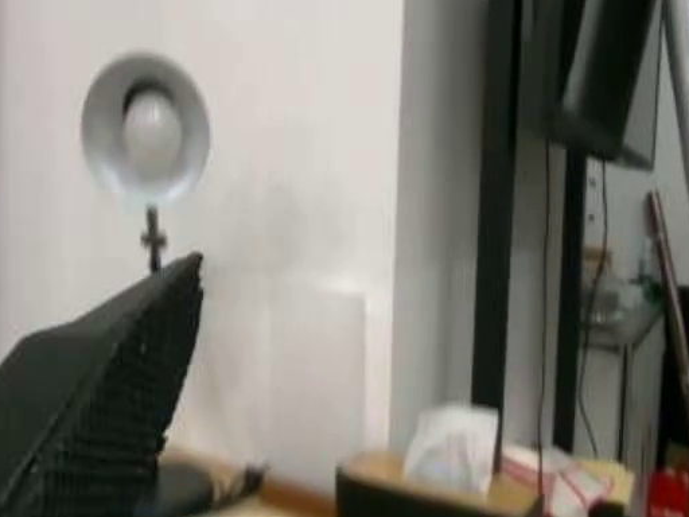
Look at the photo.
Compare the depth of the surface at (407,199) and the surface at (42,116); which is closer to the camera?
The surface at (407,199)
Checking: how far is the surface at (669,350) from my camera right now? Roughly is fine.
2.5m
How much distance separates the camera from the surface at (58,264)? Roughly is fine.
1.2m
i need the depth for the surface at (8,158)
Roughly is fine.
1.3m
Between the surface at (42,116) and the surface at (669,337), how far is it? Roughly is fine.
2.3m
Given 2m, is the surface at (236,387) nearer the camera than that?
Yep
